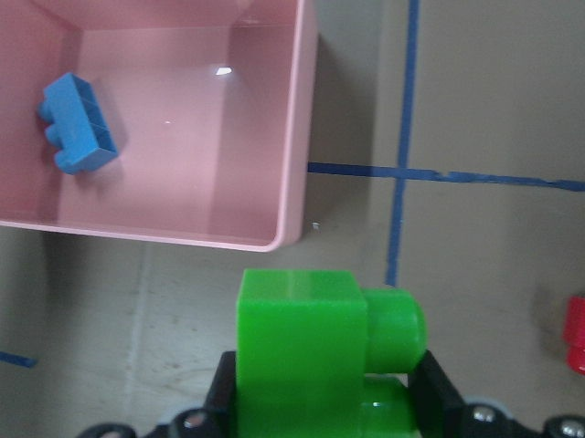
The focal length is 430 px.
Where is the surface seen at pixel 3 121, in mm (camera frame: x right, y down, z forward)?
(-296, -99, 430)

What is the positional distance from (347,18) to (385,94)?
8.8 cm

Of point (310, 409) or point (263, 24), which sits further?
point (263, 24)

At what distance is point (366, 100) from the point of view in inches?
16.07

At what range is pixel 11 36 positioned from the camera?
0.43 m

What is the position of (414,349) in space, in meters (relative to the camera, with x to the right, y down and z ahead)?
(0.037, 0.040, 0.131)

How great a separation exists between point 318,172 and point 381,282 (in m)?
0.12

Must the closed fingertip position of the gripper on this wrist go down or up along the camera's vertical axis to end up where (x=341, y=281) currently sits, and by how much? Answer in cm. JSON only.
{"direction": "up", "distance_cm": 3.8}

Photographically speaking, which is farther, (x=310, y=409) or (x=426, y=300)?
(x=426, y=300)

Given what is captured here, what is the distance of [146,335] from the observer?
0.44m

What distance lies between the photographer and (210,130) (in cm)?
44.0

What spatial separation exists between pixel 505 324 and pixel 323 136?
234 millimetres

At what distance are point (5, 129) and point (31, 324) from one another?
0.21 m

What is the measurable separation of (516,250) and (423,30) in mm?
220

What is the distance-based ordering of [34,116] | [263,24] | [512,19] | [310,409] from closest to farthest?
[310,409], [512,19], [263,24], [34,116]

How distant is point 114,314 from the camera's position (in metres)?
0.45

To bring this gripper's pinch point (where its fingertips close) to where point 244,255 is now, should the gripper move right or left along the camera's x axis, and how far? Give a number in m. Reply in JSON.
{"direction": "left", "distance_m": 0.061}

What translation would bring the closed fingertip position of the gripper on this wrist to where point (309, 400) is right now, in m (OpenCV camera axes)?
(-0.007, -0.005, -0.037)

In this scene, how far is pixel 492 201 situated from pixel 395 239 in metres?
0.09

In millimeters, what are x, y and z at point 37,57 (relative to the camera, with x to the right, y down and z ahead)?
(-282, -178, 464)

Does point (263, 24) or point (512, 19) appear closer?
point (512, 19)

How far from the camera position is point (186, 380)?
0.42m

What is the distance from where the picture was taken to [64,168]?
440mm

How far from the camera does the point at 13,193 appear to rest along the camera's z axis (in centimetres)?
44.3

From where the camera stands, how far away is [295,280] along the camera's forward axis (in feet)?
0.44

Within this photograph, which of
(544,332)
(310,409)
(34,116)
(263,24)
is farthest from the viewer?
(34,116)

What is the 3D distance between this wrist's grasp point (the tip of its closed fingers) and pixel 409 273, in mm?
242
